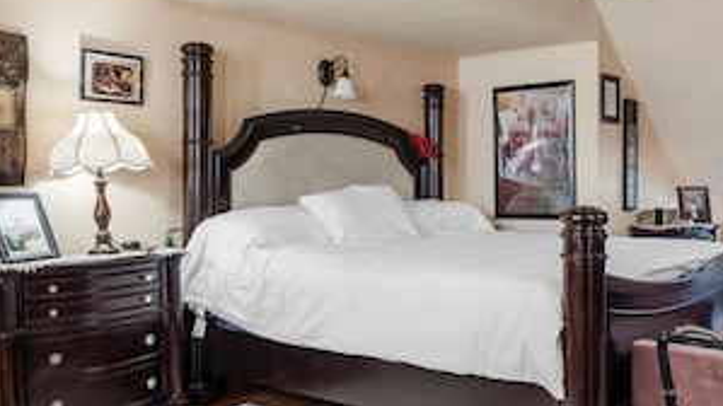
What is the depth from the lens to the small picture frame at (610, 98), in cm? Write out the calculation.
Edges: (610, 74), (610, 123)
True span across the view: about 37.0 cm
Apparent span = 123 - 74 = 49 px
Focal length: about 750 px
Distance from the camera = focal length * true span / apparent span = 750 * 37.0 / 49 = 566.3 cm
